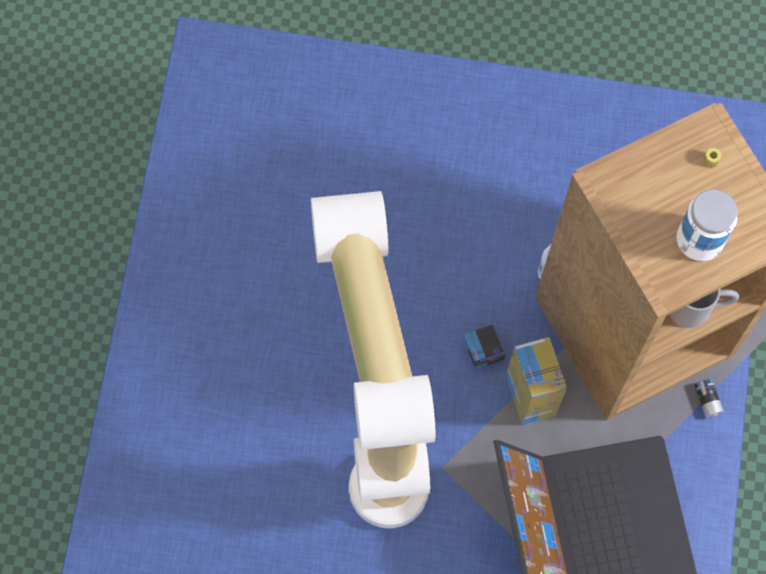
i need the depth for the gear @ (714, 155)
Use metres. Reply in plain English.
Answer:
Somewhere near 2.91 m.
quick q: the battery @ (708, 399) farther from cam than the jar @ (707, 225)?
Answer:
yes
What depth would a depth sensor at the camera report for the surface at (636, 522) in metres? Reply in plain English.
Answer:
It's 3.28 m away.
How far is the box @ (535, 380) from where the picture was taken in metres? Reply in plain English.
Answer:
Depth: 3.19 m.
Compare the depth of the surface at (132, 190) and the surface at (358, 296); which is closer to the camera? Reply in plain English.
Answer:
The surface at (358, 296) is nearer the lens.
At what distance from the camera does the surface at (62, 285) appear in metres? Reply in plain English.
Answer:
It's 4.25 m away.
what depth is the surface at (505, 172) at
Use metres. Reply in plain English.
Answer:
I'd estimate 3.51 m.
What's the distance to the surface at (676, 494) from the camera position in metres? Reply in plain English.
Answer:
Close to 3.30 m.
